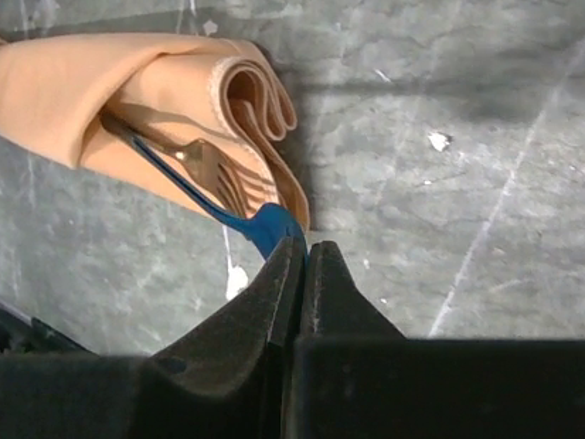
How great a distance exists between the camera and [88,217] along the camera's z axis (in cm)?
39.9

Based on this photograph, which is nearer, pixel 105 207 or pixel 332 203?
pixel 332 203

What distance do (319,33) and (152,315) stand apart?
237 mm

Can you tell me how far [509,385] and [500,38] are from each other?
169 mm

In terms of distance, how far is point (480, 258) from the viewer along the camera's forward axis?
21.9cm

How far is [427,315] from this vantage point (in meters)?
0.247

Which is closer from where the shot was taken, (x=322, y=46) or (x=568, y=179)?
(x=568, y=179)

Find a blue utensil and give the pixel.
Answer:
(271, 224)

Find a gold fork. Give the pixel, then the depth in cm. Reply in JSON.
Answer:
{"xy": [225, 180], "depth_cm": 26.2}

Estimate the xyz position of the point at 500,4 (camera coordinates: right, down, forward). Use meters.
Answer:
(0.062, -0.064, 0.175)

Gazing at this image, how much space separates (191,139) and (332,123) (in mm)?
68

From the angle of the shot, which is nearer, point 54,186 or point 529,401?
point 529,401

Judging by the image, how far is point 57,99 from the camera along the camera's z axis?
0.994ft

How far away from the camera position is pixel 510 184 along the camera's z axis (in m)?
0.199

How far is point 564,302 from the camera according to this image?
0.204 m

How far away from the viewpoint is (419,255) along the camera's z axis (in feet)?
0.775

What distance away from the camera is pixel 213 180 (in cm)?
26.4

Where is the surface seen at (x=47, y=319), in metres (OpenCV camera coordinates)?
(-0.197, 0.080, 0.517)
